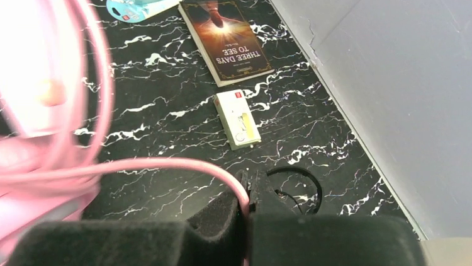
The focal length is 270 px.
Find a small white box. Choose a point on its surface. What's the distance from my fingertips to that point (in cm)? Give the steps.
Where the fingertips would meet: pixel (250, 175), depth ≈ 14.9 cm
Small white box: pixel (236, 118), depth ≈ 52.4 cm
Forward = object depth - fingertip depth = 52.4 - 14.9 = 37.5 cm
Right of the fingertips ≈ -4.6 cm
Down from the fingertips ≈ -6.5 cm
Straight-line distance = √(forward² + right² + down²) = √(37.5² + (-4.6)² + (-6.5)²) = 38.3 cm
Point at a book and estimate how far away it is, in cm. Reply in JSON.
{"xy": [227, 42], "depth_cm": 60.7}
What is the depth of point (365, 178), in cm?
63.1
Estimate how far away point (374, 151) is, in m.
0.66
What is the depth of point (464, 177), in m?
0.53
